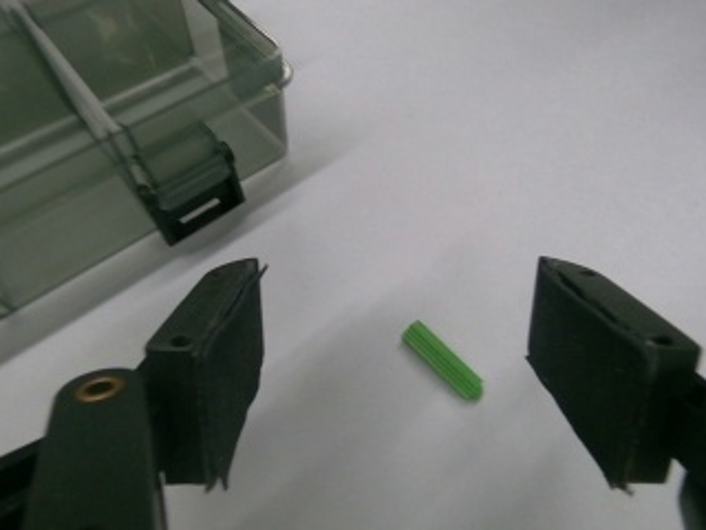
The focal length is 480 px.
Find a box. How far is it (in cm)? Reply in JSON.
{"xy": [47, 142], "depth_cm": 16.3}
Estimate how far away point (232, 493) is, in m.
0.113
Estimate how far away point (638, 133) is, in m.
0.176
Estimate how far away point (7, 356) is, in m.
0.127
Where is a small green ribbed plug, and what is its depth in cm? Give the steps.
Position in the image: (444, 361)
Opposite edges: (408, 328), (479, 394)
Span in pixels = √((479 - 408)² + (394 - 328)²) = 97 px
Real span ≈ 2.5 cm
Depth = focal length · real span / span in pixels = 480 · 2.5 / 97 = 12.4 cm
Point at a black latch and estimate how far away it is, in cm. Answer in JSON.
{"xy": [195, 204], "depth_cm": 13.6}
